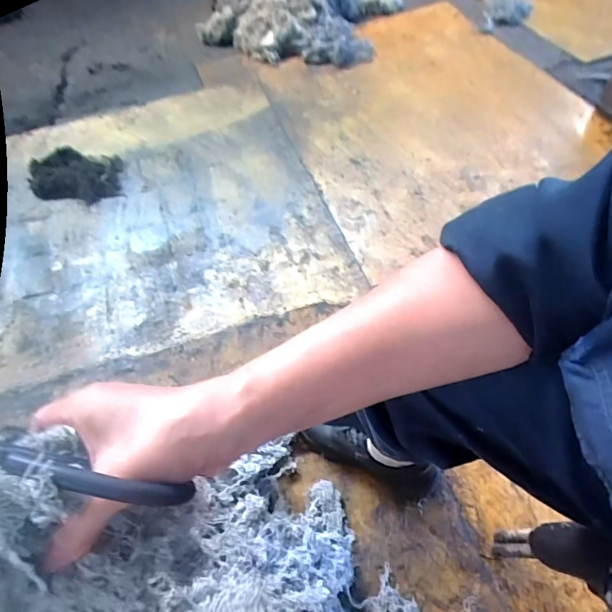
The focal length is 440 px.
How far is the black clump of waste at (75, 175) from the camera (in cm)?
131.8
